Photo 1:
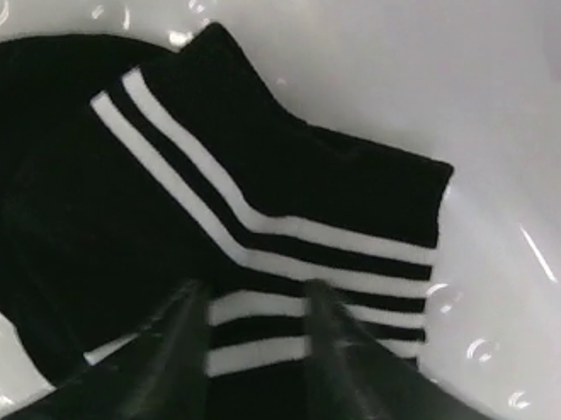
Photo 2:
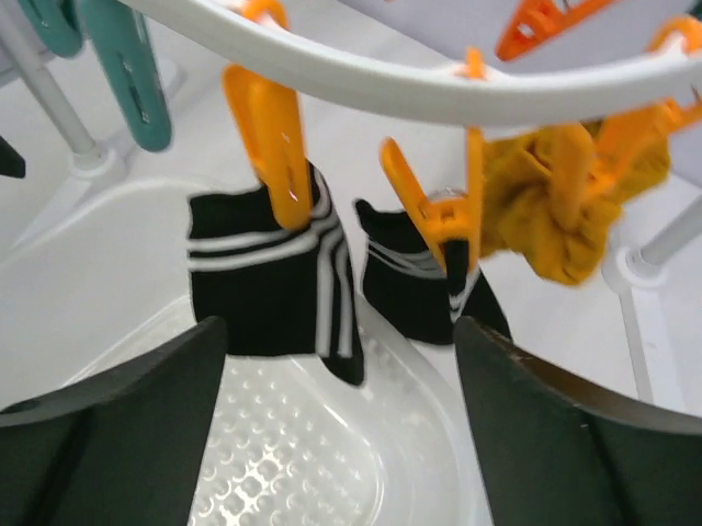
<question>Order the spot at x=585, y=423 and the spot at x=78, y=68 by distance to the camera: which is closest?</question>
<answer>the spot at x=585, y=423</answer>
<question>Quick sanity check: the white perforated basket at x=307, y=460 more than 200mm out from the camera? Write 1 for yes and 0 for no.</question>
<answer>1</answer>
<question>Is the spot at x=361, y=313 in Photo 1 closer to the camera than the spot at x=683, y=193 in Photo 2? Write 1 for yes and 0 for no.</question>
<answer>1</answer>
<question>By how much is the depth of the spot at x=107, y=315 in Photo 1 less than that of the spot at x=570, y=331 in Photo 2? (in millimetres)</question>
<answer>289mm</answer>
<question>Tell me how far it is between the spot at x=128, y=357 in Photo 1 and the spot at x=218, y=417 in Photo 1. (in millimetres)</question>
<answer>62mm</answer>
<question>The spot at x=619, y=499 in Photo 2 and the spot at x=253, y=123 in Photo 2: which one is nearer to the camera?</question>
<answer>the spot at x=619, y=499 in Photo 2</answer>
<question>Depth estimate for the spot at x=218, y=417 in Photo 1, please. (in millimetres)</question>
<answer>152mm</answer>
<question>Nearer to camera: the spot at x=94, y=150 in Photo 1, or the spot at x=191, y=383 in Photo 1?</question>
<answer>the spot at x=191, y=383 in Photo 1</answer>
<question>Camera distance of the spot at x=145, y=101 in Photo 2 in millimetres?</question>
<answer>158mm</answer>
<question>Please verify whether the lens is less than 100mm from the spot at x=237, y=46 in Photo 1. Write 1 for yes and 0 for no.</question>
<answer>0</answer>
